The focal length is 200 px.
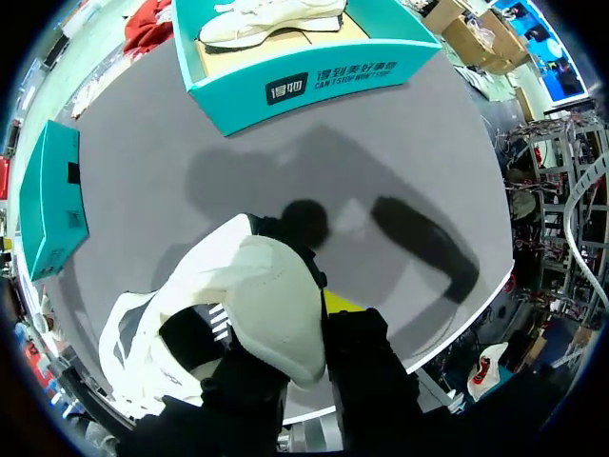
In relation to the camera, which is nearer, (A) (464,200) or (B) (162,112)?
(B) (162,112)

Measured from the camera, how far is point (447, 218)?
339mm

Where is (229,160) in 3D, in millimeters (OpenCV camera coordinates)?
(-122, -90, 284)

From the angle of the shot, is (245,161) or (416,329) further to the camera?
(416,329)

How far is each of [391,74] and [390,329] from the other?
471 millimetres

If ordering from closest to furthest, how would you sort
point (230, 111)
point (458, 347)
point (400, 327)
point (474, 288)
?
point (230, 111), point (400, 327), point (474, 288), point (458, 347)

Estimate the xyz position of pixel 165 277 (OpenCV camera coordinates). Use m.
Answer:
(-0.250, 0.101, 0.275)

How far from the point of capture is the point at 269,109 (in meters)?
0.26

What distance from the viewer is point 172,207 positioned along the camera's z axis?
275 mm

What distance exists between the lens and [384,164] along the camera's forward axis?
315 mm

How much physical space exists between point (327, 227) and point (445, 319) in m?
0.38

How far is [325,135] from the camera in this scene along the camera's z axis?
11.85 inches

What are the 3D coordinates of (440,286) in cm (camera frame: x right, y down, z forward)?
(27.6, 14.1, 34.4)

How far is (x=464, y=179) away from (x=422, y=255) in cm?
20.5

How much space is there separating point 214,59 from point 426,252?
1.802ft

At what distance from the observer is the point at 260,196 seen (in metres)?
0.29

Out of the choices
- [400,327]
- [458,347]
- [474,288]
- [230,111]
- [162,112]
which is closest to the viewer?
[230,111]

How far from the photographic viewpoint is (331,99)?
29.9 centimetres

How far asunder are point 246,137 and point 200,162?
0.277ft

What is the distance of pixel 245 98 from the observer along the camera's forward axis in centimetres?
20.4

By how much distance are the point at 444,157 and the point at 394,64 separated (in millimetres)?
216

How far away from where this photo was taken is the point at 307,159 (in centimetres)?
29.9
